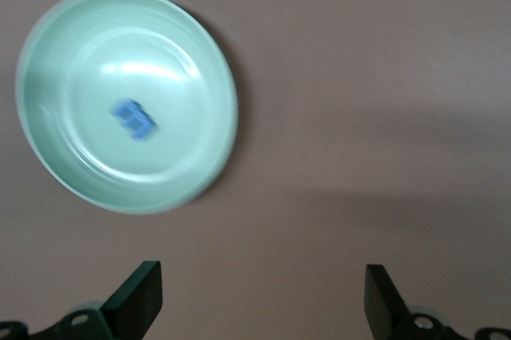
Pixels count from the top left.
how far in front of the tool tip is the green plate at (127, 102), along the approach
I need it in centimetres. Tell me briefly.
Estimated 16.9 centimetres.
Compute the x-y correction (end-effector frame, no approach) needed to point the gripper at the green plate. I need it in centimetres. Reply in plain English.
13.9 centimetres left and 9.3 centimetres up in the end effector's frame.
